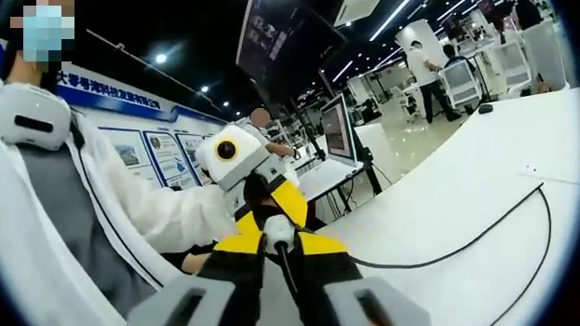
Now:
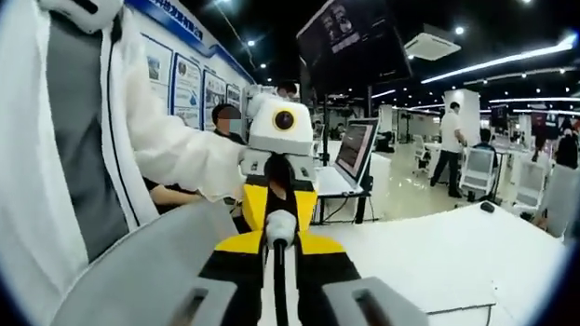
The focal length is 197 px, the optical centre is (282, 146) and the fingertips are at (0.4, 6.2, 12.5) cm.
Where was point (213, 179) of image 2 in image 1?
[216, 225]
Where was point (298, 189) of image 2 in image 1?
[273, 190]
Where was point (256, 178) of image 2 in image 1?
[241, 210]
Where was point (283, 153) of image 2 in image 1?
[251, 171]
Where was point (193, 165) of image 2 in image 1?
[195, 222]
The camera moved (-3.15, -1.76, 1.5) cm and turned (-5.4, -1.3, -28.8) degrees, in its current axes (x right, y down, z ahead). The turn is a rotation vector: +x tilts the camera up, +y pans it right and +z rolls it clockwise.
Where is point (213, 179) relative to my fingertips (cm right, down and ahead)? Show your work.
Same point in image 1: (216, 225)
Lens distortion: too large to triangulate
Estimated depth ≈ 33.6 cm
Right of the camera ≈ -12.4 cm
Down from the camera ≈ 5.9 cm
From the fingertips = (right, down, depth) − fingertips = (-12.4, 5.9, 33.6) − (0.4, 6.2, 12.5) = (-12.8, -0.3, 21.1) cm
Is that point where the fingertips would close? no
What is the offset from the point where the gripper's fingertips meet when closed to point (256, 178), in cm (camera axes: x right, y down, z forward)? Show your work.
Same point in image 1: (241, 210)
Lens distortion: too large to triangulate
Estimated depth ≈ 18.4 cm
Right of the camera = (x − centre x) × depth ÷ focal length = (256 − 282) × 18.4 ÷ 197 = -2.4 cm
Down from the camera = (y − centre y) × depth ÷ focal length = (178 − 146) × 18.4 ÷ 197 = 3.0 cm
From the fingertips = (right, down, depth) − fingertips = (-2.4, 3.0, 18.4) − (0.4, 6.2, 12.5) = (-2.8, -3.2, 5.9) cm
Is that point where the fingertips would close? no
